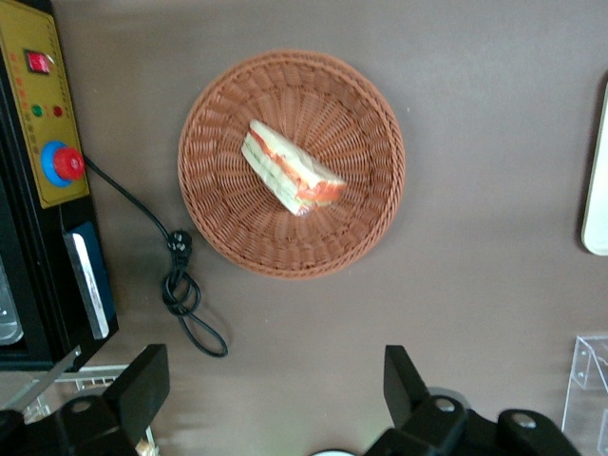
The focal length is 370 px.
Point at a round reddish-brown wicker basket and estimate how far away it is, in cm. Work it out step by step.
Pixel: (214, 229)
Edges: (291, 50), (291, 278)
Apparent size = 278 − 50 = 228 px
Real size ≈ 29.1 cm
Distance = focal length × real size ÷ apparent size = 370 × 29.1 ÷ 228 = 47.2 cm
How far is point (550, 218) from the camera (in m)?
0.532
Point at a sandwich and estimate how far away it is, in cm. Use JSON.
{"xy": [290, 171], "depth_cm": 42.0}
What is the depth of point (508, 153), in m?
0.508
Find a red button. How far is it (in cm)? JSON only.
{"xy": [57, 161], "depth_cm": 45.5}
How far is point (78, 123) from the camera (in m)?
0.522
